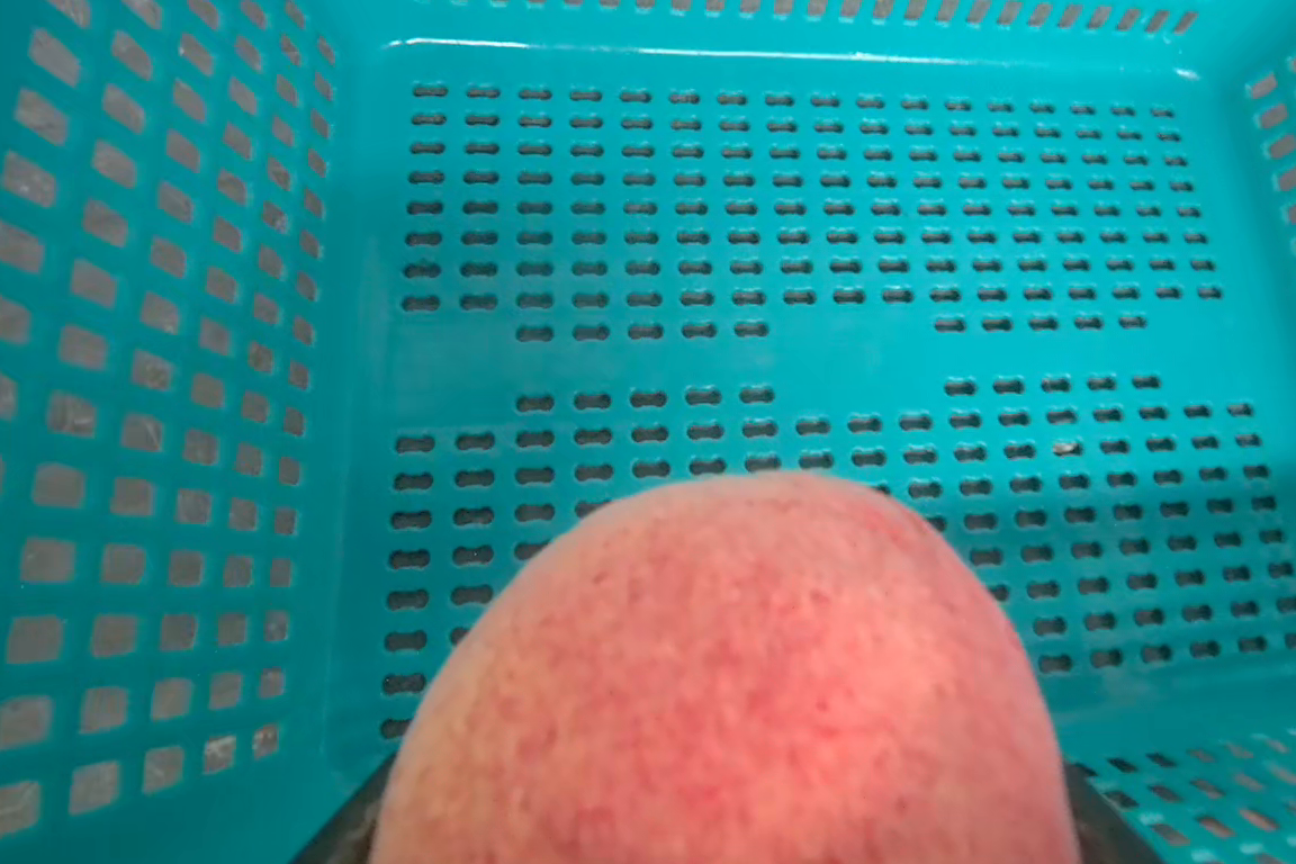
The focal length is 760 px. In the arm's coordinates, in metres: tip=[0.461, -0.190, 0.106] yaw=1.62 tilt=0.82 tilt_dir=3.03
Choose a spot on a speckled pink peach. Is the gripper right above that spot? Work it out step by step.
Speckled pink peach: pixel (726, 801)
Going straight down, the gripper lands at: (715, 780)
Error right in the picture ≈ -0.006 m
Error up in the picture ≈ 0.004 m
Picture right, in the arm's axes = (cos(yaw), sin(yaw)) = (cos(1.62), sin(1.62)) = (-0.049, 0.999)
Picture up, in the arm's axes = (-sin(yaw), cos(yaw)) = (-0.999, -0.049)
Move = error right * picture right + error up * picture up = -0.006 * (-0.049, 0.999) + 0.004 * (-0.999, -0.049) = (-0.004, -0.006) m
New position = tip + move = (0.461, -0.190) + (-0.004, -0.006) = (0.457, -0.196) m
Distance to move = sqrt((-0.004)^2 + (-0.006)^2) = 0.007 m
Lined up (within 0.02 m)? 0.007 < 0.02, so yes
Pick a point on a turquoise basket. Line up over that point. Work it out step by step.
Turquoise basket: pixel (1108, 107)
Going straight down, the gripper lands at: (715, 780)
Error right in the picture ≈ 0.151 m
Error up in the picture ≈ 0.175 m
Picture right, in the arm's axes = (cos(yaw), sin(yaw)) = (cos(1.62), sin(1.62)) = (-0.049, 0.999)
Picture up, in the arm's axes = (-sin(yaw), cos(yaw)) = (-0.999, -0.049)
Move = error right * picture right + error up * picture up = 0.151 * (-0.049, 0.999) + 0.175 * (-0.999, -0.049) = (-0.182, 0.142) m
New position = tip + move = (0.461, -0.190) + (-0.182, 0.142) = (0.279, -0.048) m
Distance to move = sqrt((-0.182)^2 + 0.142^2) = 0.231 m
Lined up to begin with (within 0.02 m)? 0.231 >= 0.02, so no
